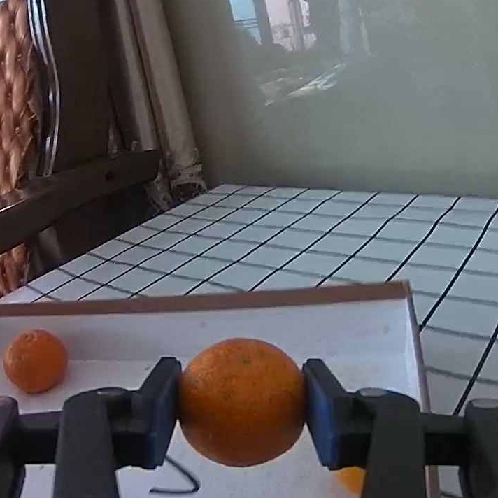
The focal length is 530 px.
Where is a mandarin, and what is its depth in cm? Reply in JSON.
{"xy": [240, 394], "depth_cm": 11.6}
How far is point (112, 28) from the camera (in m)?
0.686
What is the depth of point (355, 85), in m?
0.571
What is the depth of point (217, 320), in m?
0.306
